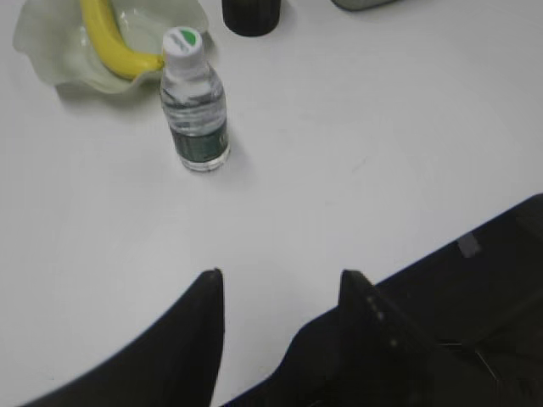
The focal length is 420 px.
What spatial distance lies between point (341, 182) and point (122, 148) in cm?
24.8

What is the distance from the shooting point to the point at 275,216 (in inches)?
17.35

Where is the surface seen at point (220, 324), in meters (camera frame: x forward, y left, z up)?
(0.113, 0.014, -0.037)

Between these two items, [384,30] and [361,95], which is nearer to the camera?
[361,95]

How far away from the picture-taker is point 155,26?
0.551 m

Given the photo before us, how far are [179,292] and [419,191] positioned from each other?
0.276 metres

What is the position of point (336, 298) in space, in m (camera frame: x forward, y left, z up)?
(0.405, -0.062, -0.107)

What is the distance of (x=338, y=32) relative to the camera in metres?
0.565

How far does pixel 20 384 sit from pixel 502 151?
543 mm

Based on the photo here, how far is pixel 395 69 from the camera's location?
540 mm

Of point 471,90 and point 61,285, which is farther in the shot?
point 471,90

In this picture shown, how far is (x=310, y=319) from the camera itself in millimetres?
395

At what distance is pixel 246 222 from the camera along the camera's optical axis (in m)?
0.436

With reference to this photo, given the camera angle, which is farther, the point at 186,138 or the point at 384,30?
the point at 384,30

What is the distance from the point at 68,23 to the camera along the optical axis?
20.81 inches

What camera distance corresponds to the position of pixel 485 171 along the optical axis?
18.77 inches

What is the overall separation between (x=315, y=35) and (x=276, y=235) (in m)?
0.291

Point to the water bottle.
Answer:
[196, 111]
